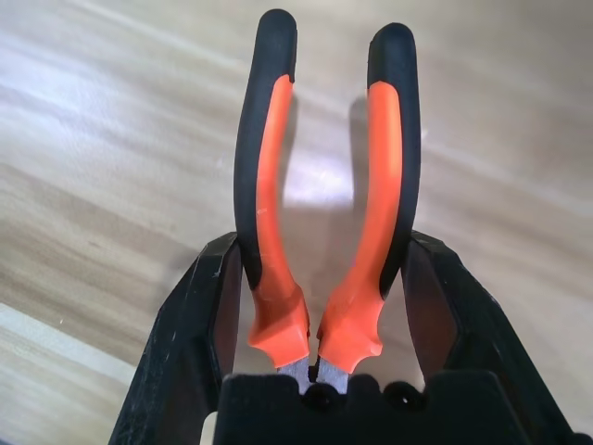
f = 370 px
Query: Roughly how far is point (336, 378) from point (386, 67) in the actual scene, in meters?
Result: 0.096 m.
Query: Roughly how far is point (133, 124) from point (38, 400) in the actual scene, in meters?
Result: 0.123 m.
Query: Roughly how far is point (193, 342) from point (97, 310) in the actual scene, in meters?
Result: 0.096 m.
